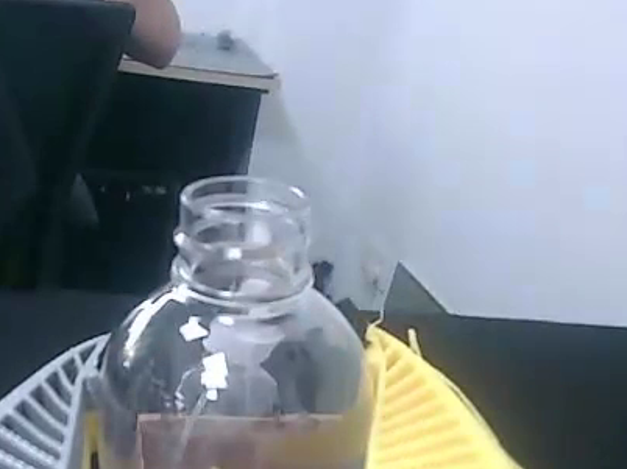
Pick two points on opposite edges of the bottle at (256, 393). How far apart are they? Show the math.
Physical size ≈ 4.3 cm
Endpoints: (94, 393), (370, 393)
Size in pixels = 370 − 94 = 276 px
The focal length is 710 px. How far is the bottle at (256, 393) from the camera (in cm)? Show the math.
Depth = focal length × physical size / size in pixels = 710 × 4.3 / 276 = 11.1 cm
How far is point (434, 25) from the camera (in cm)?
140.3
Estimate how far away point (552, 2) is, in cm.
106.6
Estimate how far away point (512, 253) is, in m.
1.123
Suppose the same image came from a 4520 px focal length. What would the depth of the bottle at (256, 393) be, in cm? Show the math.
Depth = focal length × physical size / size in pixels = 4520 × 4.3 / 276 = 70.4 cm
